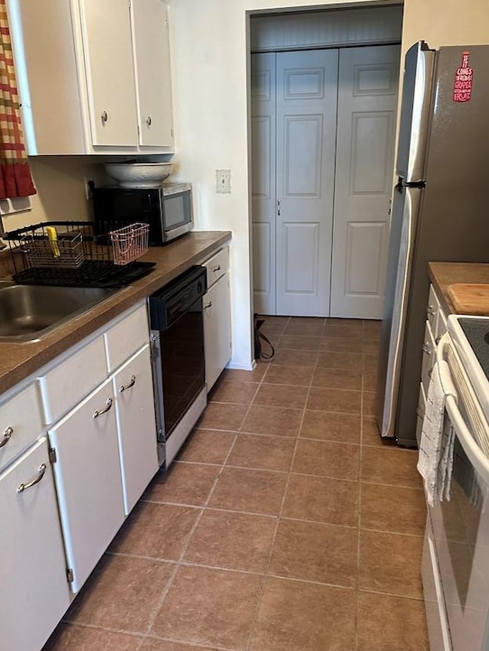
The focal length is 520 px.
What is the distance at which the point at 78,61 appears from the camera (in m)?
2.14

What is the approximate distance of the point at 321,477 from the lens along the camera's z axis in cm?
232

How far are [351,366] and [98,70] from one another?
2.28m

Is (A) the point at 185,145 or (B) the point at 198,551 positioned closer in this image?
(B) the point at 198,551

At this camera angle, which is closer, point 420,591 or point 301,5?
point 420,591

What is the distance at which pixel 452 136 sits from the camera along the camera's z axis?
81.4 inches

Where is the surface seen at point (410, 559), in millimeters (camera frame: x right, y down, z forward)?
(584, 826, 1849)

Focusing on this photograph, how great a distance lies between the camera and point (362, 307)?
14.4 ft

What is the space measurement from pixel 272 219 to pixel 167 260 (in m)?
2.15

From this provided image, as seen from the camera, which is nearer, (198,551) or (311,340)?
(198,551)

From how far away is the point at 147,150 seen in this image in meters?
2.75

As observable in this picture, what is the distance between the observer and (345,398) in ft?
9.97

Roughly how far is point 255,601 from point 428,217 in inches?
63.2

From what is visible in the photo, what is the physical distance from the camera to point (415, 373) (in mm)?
2416

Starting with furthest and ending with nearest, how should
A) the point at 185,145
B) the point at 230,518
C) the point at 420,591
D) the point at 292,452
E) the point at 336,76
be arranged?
the point at 336,76 → the point at 185,145 → the point at 292,452 → the point at 230,518 → the point at 420,591

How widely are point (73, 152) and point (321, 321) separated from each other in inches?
106

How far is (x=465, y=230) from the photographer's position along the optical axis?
2.17m

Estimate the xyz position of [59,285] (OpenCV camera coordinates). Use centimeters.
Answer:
(-67, -15, 190)

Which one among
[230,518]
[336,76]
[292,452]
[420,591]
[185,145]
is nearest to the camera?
[420,591]

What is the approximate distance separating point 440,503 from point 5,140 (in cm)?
202

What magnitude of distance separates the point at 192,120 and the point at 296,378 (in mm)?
1678

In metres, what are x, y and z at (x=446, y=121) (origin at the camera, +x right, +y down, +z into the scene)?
(0.80, -0.81, 2.06)

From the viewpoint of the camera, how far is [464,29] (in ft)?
8.23
